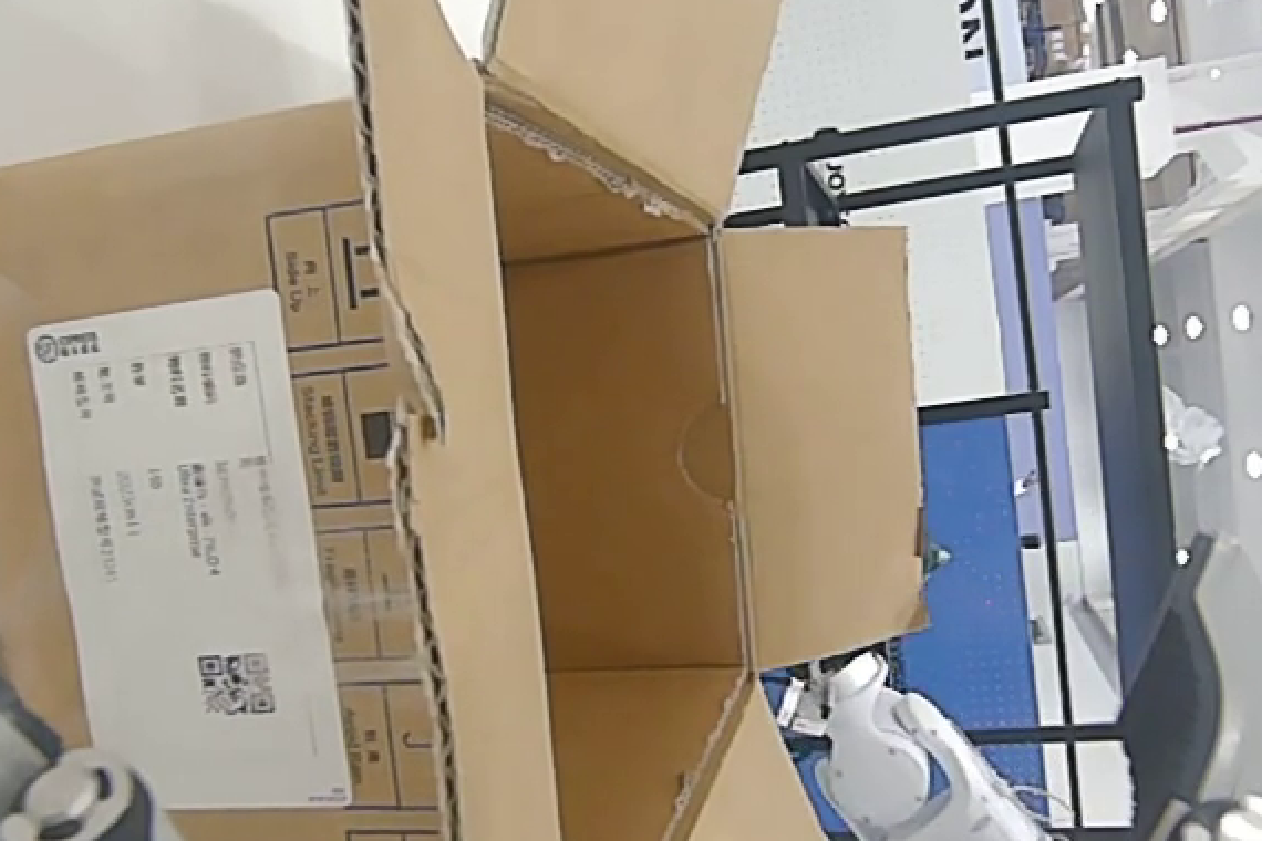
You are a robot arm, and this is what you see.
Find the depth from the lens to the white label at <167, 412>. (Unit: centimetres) 26.3 centimeters
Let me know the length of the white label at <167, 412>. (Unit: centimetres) 12.8 centimeters
